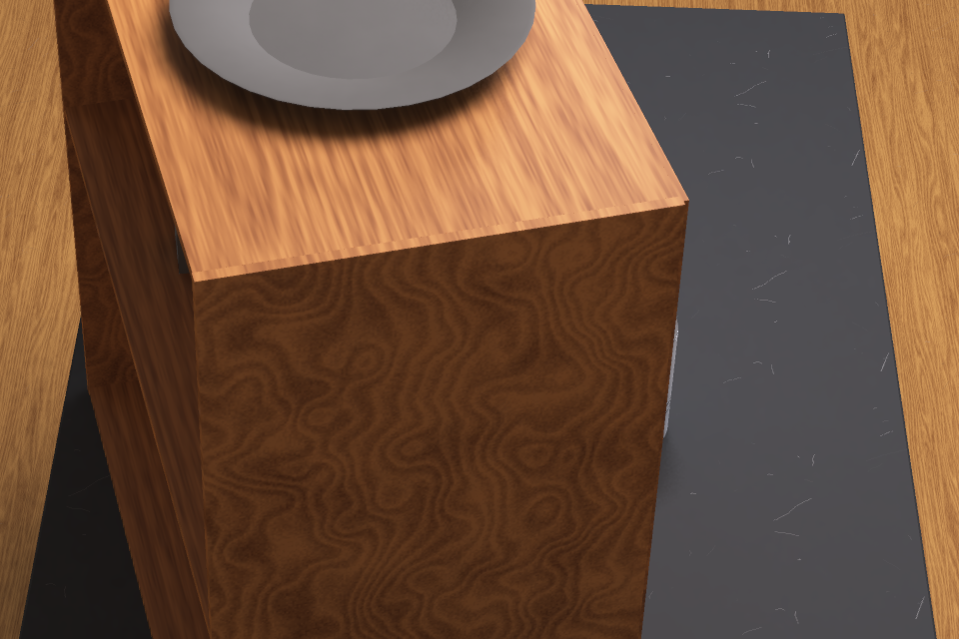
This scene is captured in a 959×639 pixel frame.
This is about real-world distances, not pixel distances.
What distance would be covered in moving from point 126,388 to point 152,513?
0.137m

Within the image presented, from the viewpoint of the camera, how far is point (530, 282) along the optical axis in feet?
4.620

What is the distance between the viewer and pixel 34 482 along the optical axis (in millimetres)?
2869

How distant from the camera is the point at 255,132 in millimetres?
1437

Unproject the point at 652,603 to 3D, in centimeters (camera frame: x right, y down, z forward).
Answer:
(12.5, 20.5, 193.3)

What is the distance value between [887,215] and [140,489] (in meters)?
1.489

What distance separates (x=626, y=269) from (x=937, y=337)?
5.674 ft

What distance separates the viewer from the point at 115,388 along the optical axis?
2072mm

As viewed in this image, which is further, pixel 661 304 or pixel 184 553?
pixel 184 553

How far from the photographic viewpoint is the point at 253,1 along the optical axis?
4.987ft

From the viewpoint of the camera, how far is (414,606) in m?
1.552

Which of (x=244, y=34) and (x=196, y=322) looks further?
(x=244, y=34)

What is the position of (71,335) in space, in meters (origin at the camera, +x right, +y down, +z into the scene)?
(-0.463, 0.019, 3.045)

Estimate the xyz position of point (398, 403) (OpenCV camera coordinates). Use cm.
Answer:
(-4.4, 4.5, 144.0)

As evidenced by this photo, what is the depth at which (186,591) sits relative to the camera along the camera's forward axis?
1.917 metres

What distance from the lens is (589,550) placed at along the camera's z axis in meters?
1.563

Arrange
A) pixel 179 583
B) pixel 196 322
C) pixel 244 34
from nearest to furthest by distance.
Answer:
pixel 196 322 < pixel 244 34 < pixel 179 583

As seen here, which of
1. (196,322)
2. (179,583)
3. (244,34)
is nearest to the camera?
(196,322)

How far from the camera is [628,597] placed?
5.251 ft

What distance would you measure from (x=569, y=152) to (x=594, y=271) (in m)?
0.067

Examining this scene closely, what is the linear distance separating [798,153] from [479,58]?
0.905 m

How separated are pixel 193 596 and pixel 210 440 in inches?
20.32

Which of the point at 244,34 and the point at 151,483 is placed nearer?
the point at 244,34
